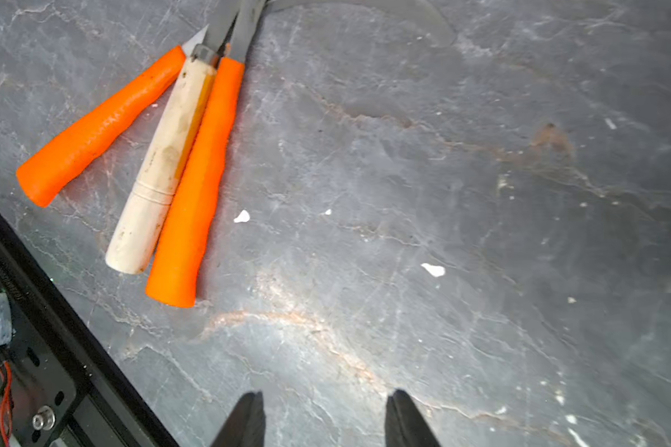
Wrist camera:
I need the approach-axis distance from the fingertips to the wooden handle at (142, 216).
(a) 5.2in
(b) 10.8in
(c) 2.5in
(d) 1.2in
(a) 5.2in
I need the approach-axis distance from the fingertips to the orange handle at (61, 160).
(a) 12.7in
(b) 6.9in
(b) 6.9in
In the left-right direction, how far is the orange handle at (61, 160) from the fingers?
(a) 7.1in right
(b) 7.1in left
(b) 7.1in left
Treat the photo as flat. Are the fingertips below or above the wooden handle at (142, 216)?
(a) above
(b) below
(b) below
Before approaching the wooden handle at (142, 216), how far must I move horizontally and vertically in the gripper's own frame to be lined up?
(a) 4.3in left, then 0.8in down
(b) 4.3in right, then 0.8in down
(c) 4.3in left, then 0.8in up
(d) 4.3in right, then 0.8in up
(a) 4.3in left, then 0.8in down
